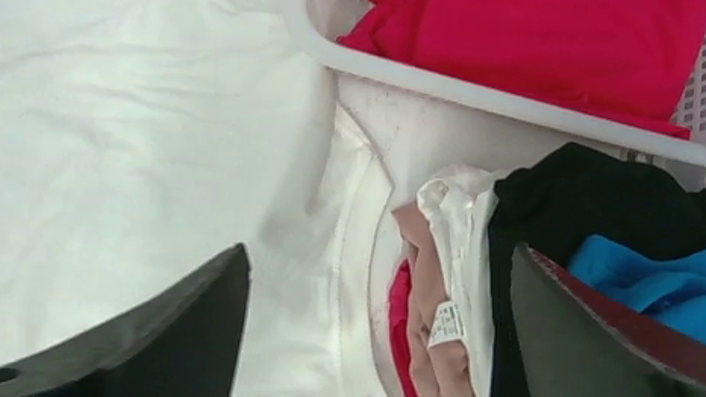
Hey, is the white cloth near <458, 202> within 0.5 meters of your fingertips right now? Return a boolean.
True
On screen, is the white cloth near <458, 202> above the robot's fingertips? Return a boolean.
True
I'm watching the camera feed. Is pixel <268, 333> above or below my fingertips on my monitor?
Below
